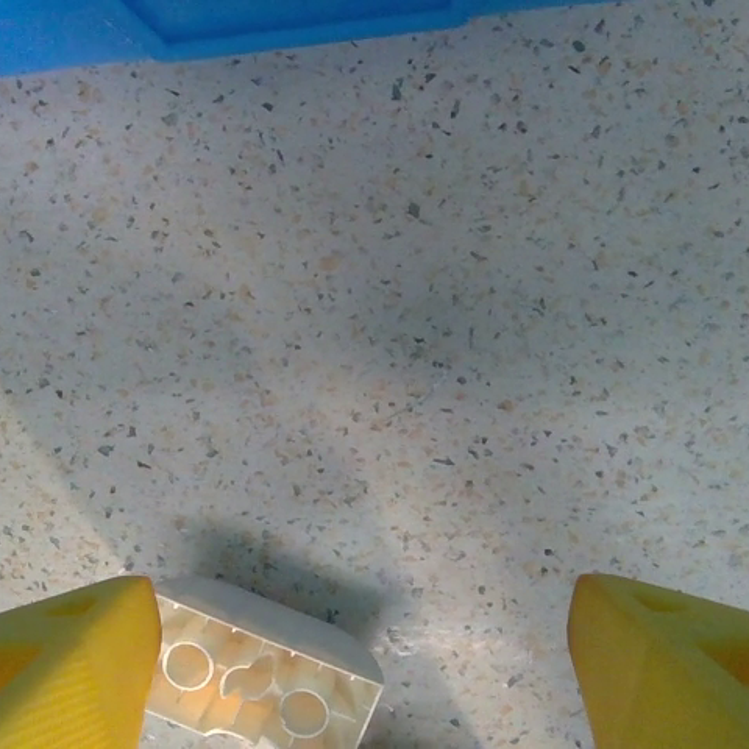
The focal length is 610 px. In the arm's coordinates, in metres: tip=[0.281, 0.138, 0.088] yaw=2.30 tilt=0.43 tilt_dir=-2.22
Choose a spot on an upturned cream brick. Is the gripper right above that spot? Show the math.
Upturned cream brick: pixel (266, 687)
Spot straight below the gripper: (385, 494)
Gap right in the image ≈ -0.031 m
Gap up in the image ≈ -0.046 m
Image right, in the arm's axes = (cos(yaw), sin(yaw)) = (cos(2.30), sin(2.30)) = (-0.666, 0.746)
Image up, in the arm's axes = (-sin(yaw), cos(yaw)) = (-0.746, -0.666)
Move = gap right × image right + gap up × image up = -0.031 × (-0.666, 0.746) + (-0.046) × (-0.746, -0.666) = (0.055, 0.008) m
Target = tip + move = (0.281, 0.138) + (0.055, 0.008) = (0.336, 0.146) m
Distance to move = √(0.055² + 0.008²) = 0.056 m
Lined up (within 0.02 m)? 0.056 ≥ 0.02, so no
